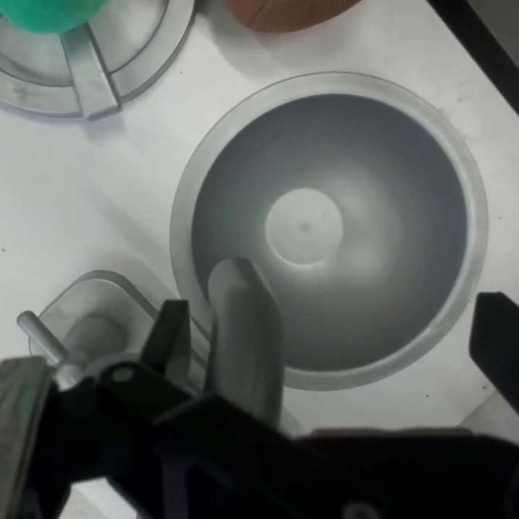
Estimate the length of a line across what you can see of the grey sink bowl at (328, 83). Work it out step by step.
Physical size ≈ 16.5 cm
Opposite edges: (196, 148), (464, 307)
Size in pixels = √((464 − 196)² + (307 − 148)²) = 312 px
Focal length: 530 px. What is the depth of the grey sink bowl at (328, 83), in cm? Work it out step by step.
Distance from the camera = focal length × physical size ÷ size in pixels = 530 × 16.5 ÷ 312 = 28.0 cm
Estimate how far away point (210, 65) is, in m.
0.27
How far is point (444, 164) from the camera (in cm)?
28.0
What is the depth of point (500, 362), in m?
0.14
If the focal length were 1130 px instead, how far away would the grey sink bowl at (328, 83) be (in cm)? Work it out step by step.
Distance from the camera = focal length × physical size ÷ size in pixels = 1130 × 16.5 ÷ 312 = 59.8 cm
